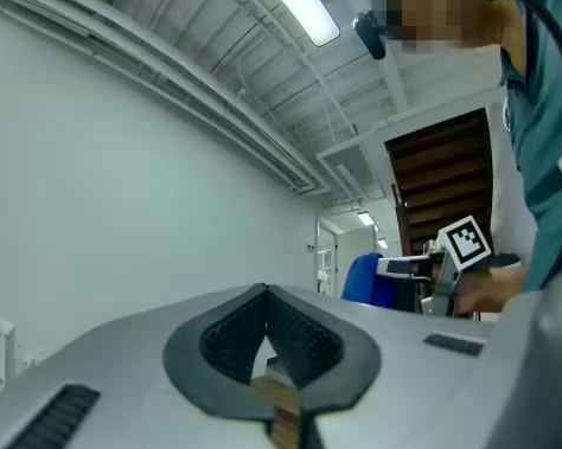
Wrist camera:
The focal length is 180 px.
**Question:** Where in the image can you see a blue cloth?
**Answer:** <359, 277>

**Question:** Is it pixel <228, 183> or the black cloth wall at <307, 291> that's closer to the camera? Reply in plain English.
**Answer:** No black cloth wall in view, so I can't say.

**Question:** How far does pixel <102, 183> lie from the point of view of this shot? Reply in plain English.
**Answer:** Relative to the camera, pixel <102, 183> sits at a depth of 83 cm.

